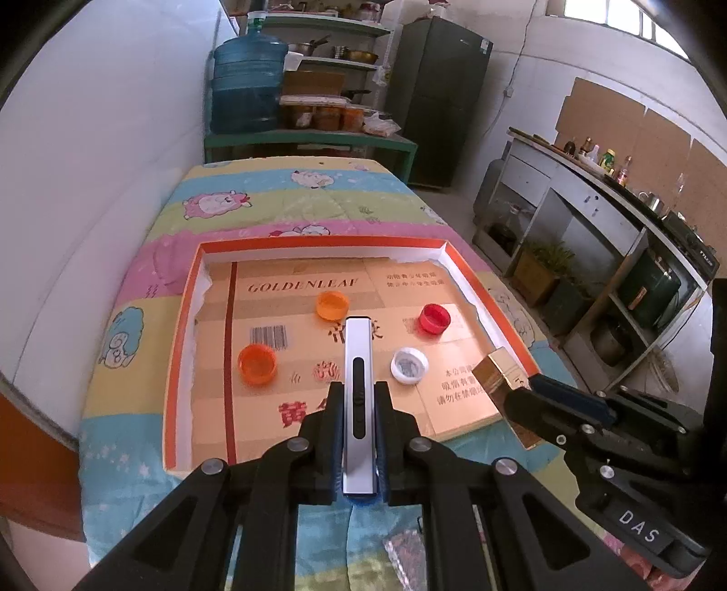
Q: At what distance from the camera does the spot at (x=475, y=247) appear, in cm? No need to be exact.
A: 155cm from the camera.
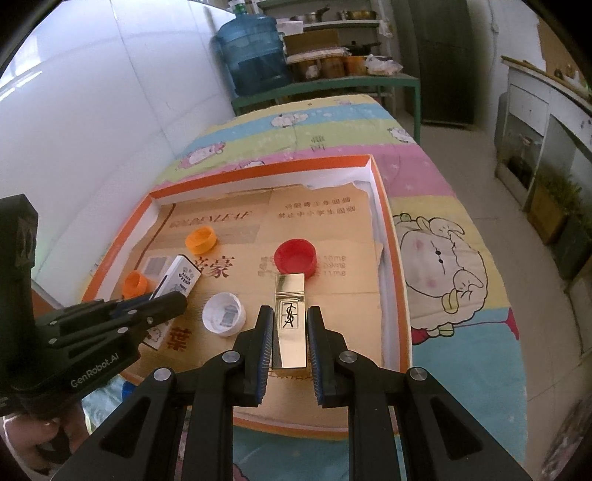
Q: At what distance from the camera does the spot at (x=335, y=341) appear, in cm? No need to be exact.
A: 9cm from the camera.
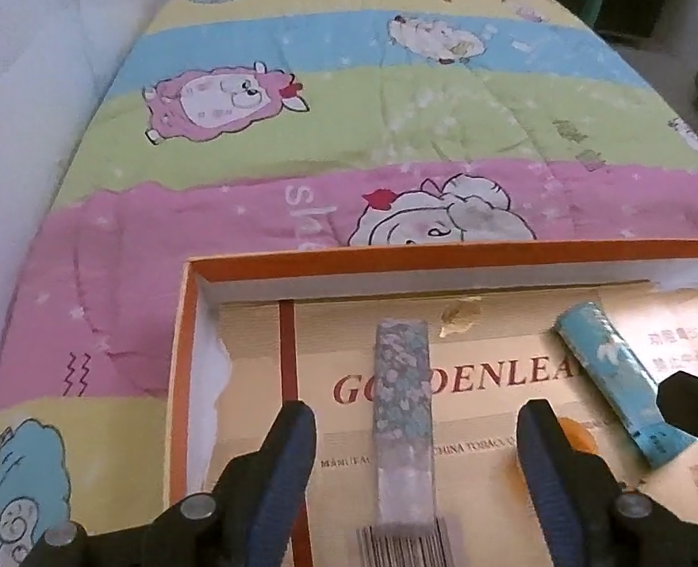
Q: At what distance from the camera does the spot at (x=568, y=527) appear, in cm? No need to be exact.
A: 7cm from the camera.
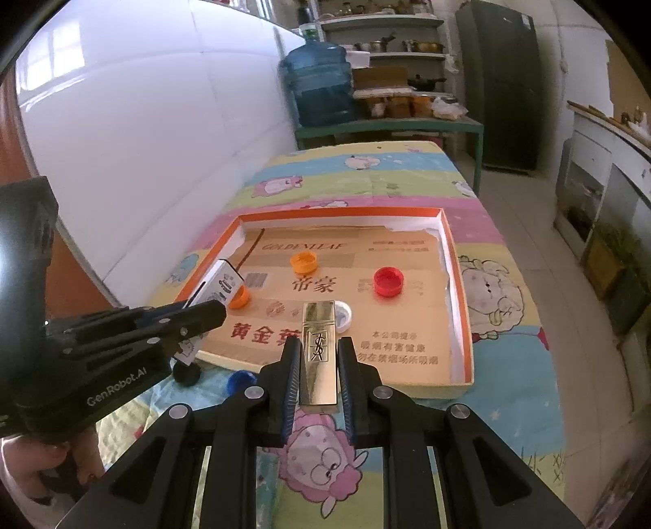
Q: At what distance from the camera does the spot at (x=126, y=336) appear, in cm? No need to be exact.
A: 9cm from the camera.
